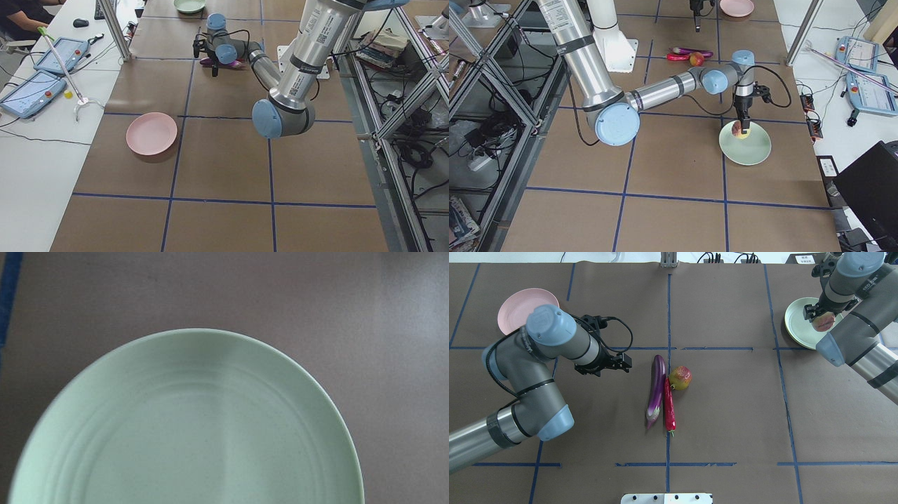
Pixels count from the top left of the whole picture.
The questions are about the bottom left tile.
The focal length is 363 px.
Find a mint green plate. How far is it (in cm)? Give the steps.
Position in the image: (182, 438)
Endpoints: (20, 457), (357, 457)
Apparent span = 357 - 20 = 337 px
Real span ≈ 22.1 cm
Depth = focal length * real span / apparent span = 363 * 22.1 / 337 = 23.8 cm
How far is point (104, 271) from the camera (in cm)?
25.2
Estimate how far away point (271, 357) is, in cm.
25.5
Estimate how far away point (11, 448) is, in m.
0.22
